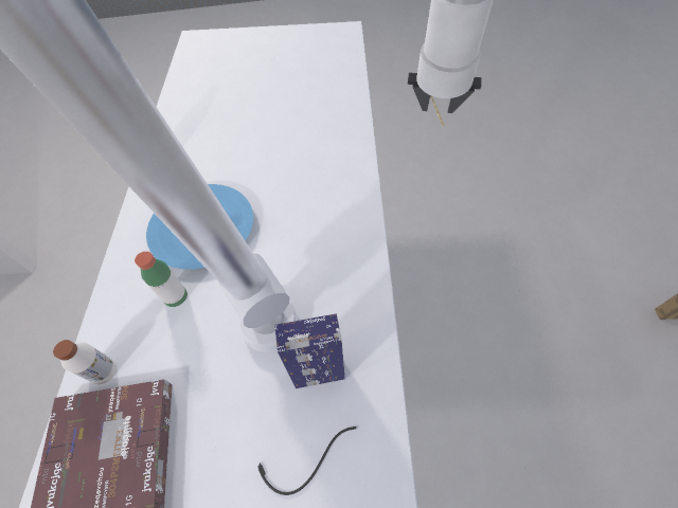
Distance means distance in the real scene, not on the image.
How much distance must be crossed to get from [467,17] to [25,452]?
6.506 ft

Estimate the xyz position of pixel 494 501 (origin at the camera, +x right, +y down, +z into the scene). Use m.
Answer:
(0.533, 0.850, 1.372)

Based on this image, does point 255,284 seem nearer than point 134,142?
No

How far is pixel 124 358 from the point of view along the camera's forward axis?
2.442 feet

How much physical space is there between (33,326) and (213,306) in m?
1.518

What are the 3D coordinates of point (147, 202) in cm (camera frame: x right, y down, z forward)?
(-18.7, -5.0, 39.0)

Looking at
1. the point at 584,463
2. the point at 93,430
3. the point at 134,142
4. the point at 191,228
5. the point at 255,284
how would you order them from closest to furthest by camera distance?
the point at 134,142 → the point at 191,228 → the point at 255,284 → the point at 93,430 → the point at 584,463

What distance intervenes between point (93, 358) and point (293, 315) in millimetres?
340

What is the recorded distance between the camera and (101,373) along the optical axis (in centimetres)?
69.5

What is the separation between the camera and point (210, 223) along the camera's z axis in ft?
1.448

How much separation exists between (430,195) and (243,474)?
1.752 meters

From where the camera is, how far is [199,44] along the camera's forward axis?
1.317m

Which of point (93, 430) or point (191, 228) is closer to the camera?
point (191, 228)

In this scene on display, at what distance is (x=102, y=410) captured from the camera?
2.165 feet

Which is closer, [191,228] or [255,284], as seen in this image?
[191,228]

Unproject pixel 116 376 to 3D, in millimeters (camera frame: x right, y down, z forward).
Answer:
(-406, 223, 727)

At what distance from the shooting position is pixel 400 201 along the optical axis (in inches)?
82.95

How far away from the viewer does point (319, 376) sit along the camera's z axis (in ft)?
2.181

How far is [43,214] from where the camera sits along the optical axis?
215.1cm

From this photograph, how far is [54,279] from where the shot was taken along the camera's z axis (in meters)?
1.923

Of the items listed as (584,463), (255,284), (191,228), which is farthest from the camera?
(584,463)

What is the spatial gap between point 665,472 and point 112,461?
1.744 m

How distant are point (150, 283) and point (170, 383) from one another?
18.1 centimetres
